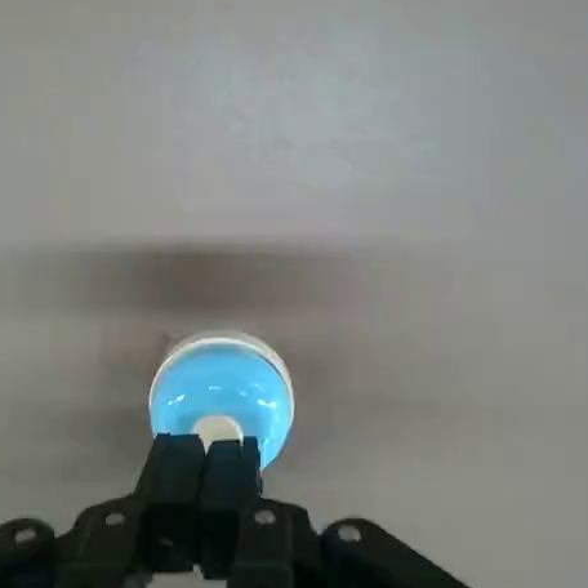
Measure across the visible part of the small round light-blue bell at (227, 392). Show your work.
Real size ≈ 6.0 cm
Endpoints: (157, 372), (293, 412)
Apparent size = √((293 − 157)² + (412 − 372)²) = 142 px
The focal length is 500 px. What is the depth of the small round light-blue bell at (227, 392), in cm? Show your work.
Distance = focal length × real size ÷ apparent size = 500 × 6.0 ÷ 142 = 21.1 cm
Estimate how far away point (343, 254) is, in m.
0.211
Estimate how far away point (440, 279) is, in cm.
21.2
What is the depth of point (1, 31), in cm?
19.5
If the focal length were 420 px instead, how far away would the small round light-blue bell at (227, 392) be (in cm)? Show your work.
Distance = focal length × real size ÷ apparent size = 420 × 6.0 ÷ 142 = 17.7 cm
